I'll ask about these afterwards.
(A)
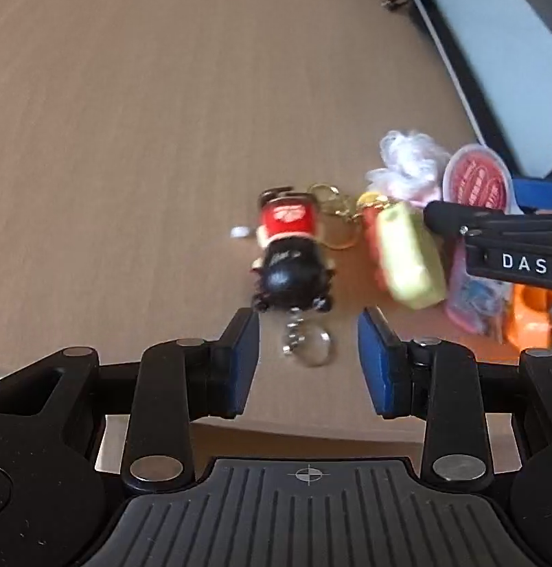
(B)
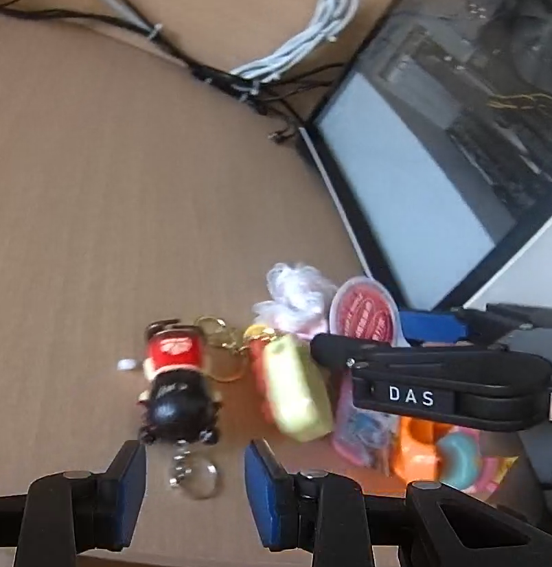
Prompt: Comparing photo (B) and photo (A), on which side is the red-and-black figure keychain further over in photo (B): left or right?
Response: Left.

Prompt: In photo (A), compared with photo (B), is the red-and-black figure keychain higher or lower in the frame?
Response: Higher.

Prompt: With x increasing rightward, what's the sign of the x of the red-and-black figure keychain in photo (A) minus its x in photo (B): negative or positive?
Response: Positive.

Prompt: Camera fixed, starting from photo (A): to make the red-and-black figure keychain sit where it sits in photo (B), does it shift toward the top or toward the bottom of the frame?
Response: Toward the bottom.

